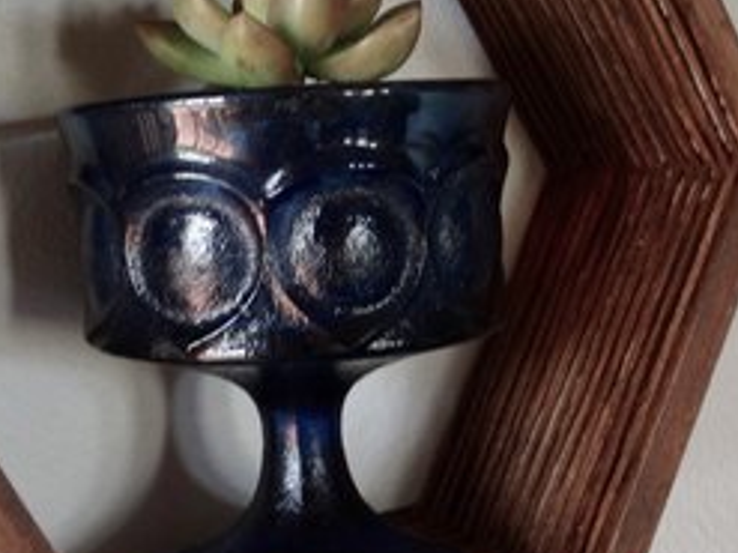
I want to know how far the hexagonal wooden shelf at column 548, row 28 is from the succulent plant at column 285, row 25. (Unit: mm) Tell me briefly. -> 93 mm or so.
